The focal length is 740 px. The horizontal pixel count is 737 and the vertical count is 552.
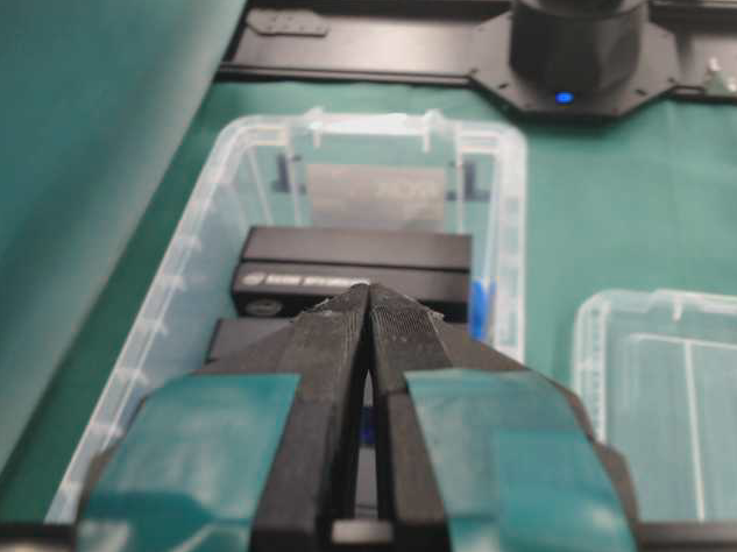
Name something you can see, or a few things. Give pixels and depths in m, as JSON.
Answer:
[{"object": "box", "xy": [172, 277], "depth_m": 0.386}, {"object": "lid", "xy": [667, 394], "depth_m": 0.492}]

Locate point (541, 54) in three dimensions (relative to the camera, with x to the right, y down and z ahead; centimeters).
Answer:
(16.1, -20.6, 68.9)

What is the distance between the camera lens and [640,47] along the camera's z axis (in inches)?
27.85

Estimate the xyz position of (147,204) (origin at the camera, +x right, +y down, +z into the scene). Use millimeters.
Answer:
(-196, -63, 652)

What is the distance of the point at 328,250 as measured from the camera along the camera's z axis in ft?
1.473

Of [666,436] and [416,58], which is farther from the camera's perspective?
[416,58]

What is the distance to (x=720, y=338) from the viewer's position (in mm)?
520

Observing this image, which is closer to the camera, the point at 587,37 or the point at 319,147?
the point at 319,147

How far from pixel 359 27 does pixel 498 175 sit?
460mm

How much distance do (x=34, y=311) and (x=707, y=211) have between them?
52.9cm

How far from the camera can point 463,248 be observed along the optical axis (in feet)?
1.460

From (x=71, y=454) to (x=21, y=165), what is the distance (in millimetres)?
198

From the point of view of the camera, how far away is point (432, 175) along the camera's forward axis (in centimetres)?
47.1

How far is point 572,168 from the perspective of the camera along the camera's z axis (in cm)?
65.7

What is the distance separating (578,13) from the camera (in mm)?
656

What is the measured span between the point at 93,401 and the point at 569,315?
348 millimetres

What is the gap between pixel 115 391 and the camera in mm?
338
